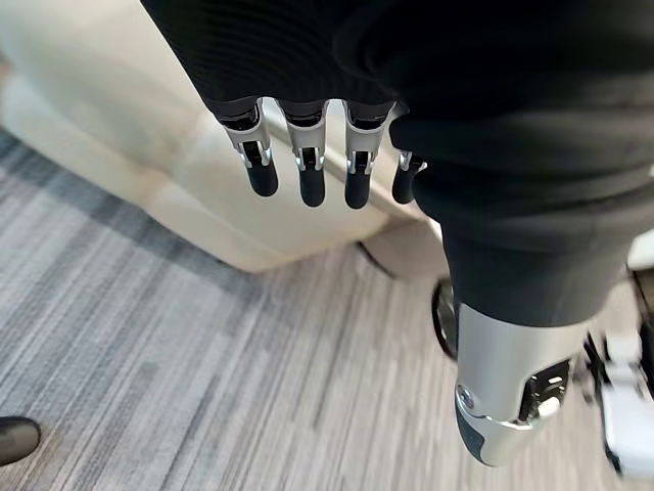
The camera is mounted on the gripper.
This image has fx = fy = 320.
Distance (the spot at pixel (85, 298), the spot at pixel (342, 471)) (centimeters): 66.9
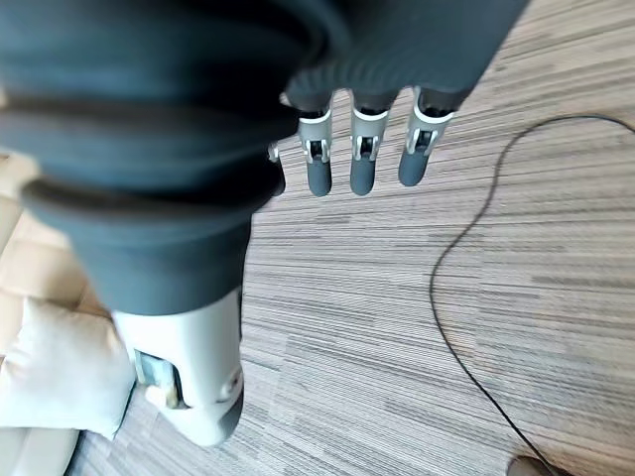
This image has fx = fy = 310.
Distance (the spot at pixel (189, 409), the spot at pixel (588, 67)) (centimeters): 89.6
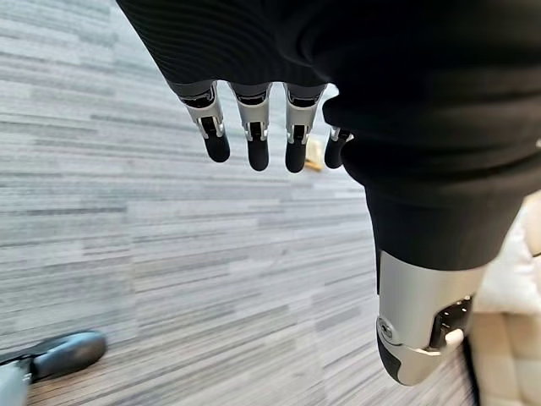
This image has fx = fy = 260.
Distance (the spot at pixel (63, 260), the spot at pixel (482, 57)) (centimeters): 62.2
